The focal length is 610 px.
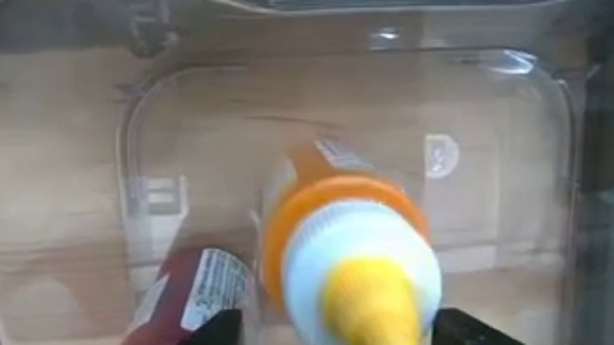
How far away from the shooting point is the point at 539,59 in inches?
7.75

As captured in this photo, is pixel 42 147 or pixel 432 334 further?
pixel 42 147

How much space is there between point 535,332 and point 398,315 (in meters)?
0.144

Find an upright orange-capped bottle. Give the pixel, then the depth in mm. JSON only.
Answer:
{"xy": [349, 272], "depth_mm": 99}

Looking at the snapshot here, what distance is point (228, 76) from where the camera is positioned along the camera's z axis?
19.0 cm

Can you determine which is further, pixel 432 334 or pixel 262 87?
pixel 262 87

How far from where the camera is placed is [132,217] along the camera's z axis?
19.4 centimetres

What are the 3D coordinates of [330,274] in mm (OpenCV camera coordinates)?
(4, 17, 100)

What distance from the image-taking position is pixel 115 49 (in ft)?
0.605

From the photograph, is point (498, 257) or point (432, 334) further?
point (498, 257)

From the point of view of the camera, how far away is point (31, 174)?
190mm

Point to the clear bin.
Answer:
[242,112]

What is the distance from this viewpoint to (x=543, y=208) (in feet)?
0.675

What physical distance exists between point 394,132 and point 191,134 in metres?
0.064

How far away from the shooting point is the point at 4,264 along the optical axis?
19.4 centimetres

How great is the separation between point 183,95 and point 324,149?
48mm

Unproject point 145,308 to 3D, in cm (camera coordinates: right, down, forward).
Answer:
(-4.3, 3.6, 16.0)

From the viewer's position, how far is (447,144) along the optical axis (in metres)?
0.200
